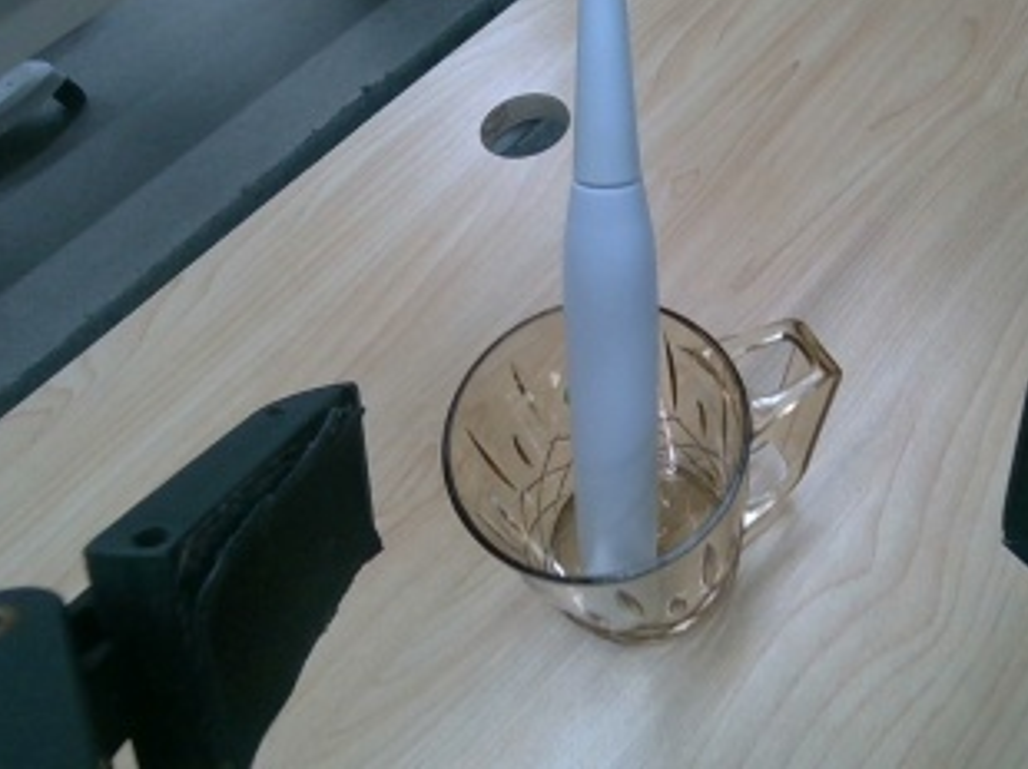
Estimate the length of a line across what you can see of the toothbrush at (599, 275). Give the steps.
Actual span ≈ 2.1 cm
Endpoints: (565, 275), (654, 275)
Apparent span = 654 − 565 = 89 px
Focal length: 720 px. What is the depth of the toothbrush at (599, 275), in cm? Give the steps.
Depth = focal length × actual span / apparent span = 720 × 2.1 / 89 = 17.0 cm
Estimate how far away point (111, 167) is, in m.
1.378
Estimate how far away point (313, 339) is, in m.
0.334
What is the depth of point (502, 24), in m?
0.435
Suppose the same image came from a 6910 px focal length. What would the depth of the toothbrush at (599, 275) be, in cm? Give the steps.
Depth = focal length × actual span / apparent span = 6910 × 2.1 / 89 = 163.0 cm
